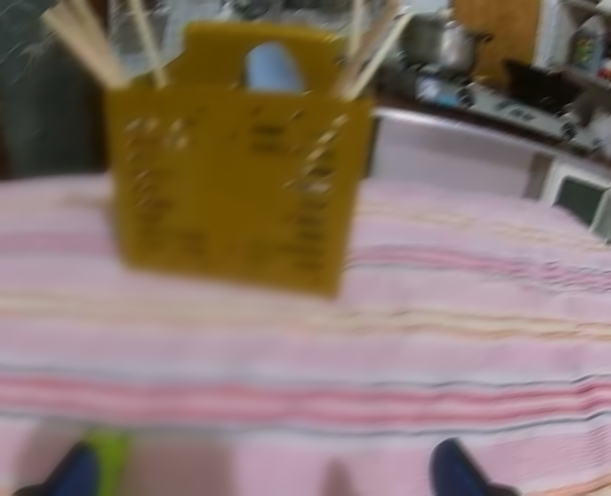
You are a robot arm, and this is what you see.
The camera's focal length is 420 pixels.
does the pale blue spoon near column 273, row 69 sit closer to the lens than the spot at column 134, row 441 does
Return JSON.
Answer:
{"value": false}
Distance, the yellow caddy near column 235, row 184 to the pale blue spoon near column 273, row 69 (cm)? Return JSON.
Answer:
{"value_cm": 9.0}
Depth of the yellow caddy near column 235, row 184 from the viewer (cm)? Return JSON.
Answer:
{"value_cm": 23.8}
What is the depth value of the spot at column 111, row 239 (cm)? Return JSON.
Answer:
{"value_cm": 29.9}
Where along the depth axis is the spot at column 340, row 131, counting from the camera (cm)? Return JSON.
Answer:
{"value_cm": 22.0}
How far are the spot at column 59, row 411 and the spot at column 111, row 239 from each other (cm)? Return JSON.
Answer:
{"value_cm": 16.6}
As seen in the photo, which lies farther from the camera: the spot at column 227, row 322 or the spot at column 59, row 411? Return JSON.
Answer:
{"value": "spot at column 227, row 322"}
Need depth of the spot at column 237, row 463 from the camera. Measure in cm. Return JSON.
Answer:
{"value_cm": 15.5}
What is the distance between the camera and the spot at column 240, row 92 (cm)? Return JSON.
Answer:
{"value_cm": 21.0}
